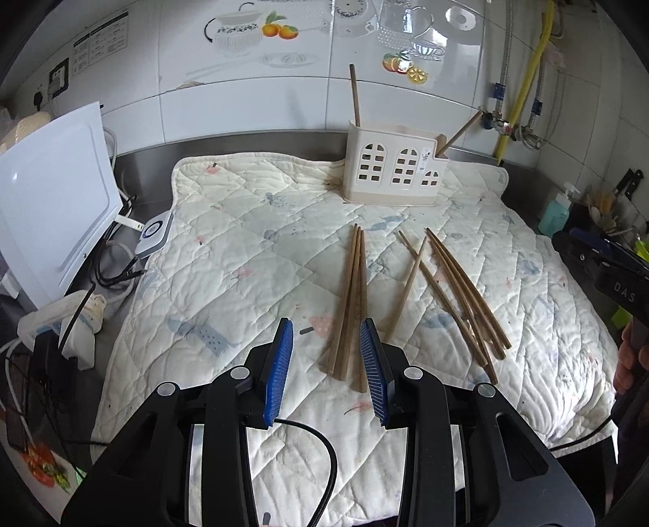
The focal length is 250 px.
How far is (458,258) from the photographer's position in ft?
1.13

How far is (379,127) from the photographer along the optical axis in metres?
0.41

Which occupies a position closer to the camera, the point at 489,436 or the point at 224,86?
the point at 489,436

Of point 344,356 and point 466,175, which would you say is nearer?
point 344,356

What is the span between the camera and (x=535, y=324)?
250 millimetres

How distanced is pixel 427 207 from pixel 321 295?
0.32 m

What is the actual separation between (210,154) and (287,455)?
482 mm

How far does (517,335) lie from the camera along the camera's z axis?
0.24m

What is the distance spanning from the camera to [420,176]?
16.41 inches

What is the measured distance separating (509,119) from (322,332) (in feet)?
2.14

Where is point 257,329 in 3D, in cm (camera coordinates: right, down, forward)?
(-6.9, 6.7, 23.6)

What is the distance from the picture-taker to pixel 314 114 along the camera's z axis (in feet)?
1.36

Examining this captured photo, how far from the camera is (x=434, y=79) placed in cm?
37.6

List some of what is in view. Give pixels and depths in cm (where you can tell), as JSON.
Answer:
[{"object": "looser group", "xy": [463, 292], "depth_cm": 29.2}, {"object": "white appliance", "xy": [49, 203]}, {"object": "cream utensil holder", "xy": [396, 168], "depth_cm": 40.2}, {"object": "white quilted mat", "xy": [252, 284], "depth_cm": 28.0}]

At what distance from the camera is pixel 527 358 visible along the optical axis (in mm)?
214

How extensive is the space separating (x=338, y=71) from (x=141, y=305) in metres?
0.48

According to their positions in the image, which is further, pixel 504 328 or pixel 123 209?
pixel 123 209

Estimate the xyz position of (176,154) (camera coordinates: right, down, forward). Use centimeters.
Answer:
(-29.7, -21.3, 39.7)
